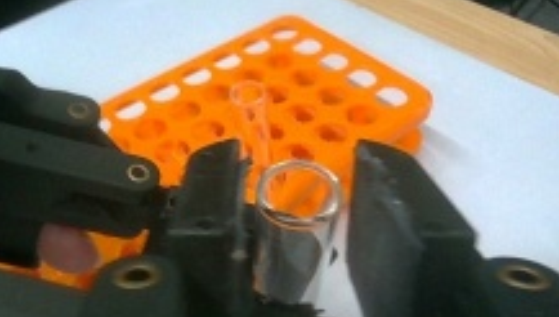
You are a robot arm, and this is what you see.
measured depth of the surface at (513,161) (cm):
33.6
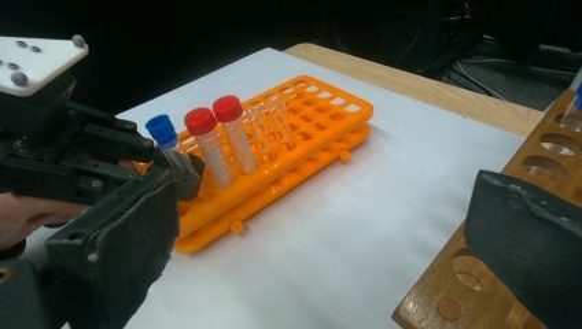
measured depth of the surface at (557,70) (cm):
153.3
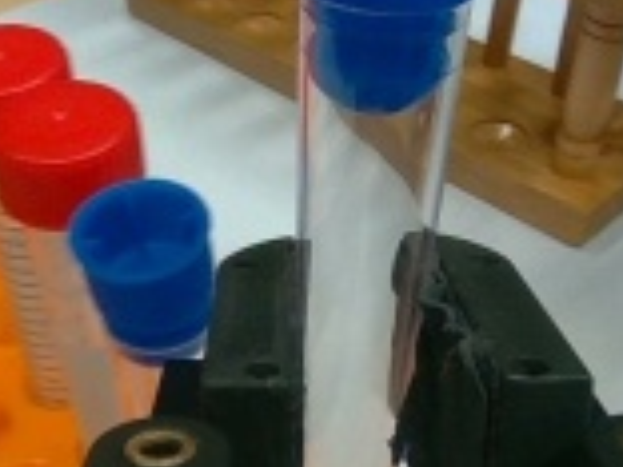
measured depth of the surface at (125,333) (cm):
10.0
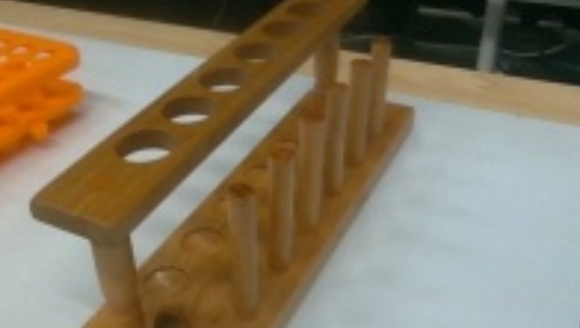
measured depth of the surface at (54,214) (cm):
20.0
